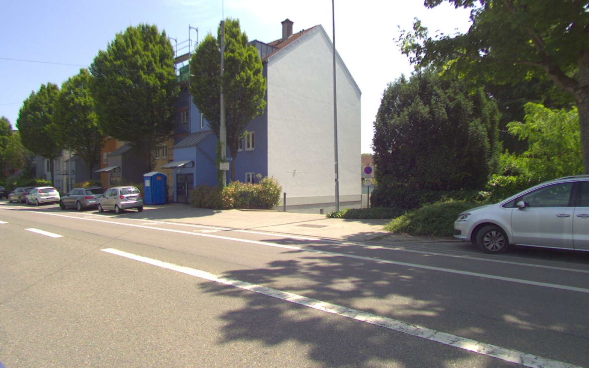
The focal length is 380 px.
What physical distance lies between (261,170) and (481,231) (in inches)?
685

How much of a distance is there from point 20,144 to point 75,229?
149ft

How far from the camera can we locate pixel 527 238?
7.93 meters

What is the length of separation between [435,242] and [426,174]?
6140 millimetres

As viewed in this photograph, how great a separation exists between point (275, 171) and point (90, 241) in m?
15.9

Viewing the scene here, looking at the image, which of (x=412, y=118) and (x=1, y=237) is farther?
(x=412, y=118)

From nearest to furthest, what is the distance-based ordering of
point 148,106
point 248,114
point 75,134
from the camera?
point 248,114, point 148,106, point 75,134

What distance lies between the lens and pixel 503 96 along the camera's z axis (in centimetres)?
2573

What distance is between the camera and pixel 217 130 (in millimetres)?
23348

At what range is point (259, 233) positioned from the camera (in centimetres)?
1227

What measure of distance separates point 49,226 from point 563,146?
710 inches

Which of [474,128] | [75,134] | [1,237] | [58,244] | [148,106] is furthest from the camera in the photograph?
[75,134]

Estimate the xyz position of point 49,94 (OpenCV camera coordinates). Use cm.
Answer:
(-2844, -1009, 4280)

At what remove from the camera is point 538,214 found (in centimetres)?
778

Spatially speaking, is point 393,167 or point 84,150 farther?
point 84,150

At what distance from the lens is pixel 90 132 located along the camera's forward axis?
35663mm

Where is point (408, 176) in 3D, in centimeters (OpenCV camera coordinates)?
(490, -32, 1629)

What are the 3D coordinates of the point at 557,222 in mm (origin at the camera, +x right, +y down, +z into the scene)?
(5238, 740, 7581)

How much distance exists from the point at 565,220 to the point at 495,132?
961 cm

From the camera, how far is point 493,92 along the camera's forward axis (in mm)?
26154

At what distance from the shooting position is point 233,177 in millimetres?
23247

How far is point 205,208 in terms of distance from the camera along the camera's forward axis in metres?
22.2

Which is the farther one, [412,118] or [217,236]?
[412,118]
